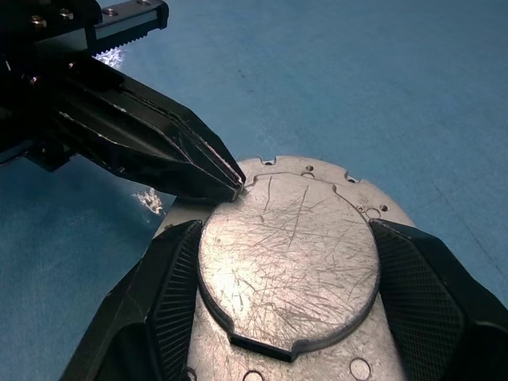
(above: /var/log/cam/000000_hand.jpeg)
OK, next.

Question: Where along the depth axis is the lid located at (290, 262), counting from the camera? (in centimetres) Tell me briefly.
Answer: Somewhere near 8.9cm.

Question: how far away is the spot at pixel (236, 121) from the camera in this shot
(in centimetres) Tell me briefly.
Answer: Roughly 19.4cm from the viewpoint.

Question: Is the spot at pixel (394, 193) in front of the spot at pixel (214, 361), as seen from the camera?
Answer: No.

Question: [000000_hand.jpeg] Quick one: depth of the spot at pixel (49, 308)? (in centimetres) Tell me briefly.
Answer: 12.1cm, roughly.

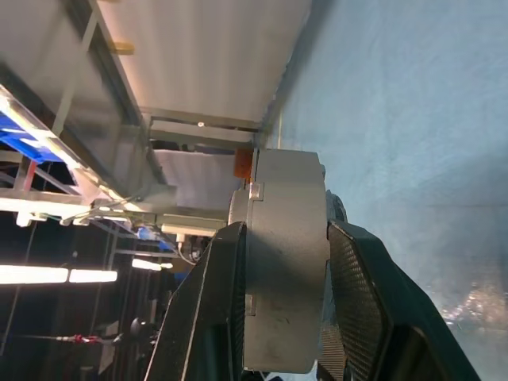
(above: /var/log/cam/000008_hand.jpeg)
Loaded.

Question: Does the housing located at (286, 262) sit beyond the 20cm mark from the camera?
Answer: No.

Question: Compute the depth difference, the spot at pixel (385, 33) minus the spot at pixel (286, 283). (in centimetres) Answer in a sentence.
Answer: My estimate is 21.5cm.

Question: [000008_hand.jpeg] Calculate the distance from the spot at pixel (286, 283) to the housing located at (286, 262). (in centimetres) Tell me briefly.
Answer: approx 0.6cm

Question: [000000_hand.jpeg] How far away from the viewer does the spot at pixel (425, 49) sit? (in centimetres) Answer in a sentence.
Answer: I'd say 25.8cm.

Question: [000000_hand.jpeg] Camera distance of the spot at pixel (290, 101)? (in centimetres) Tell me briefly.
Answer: 20.8cm from the camera.

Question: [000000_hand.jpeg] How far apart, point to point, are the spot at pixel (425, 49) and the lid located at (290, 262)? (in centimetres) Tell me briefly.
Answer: About 25.7cm, straight-line.

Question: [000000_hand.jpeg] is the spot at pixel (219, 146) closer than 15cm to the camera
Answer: Yes.

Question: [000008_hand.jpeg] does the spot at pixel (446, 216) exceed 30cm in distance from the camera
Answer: No.

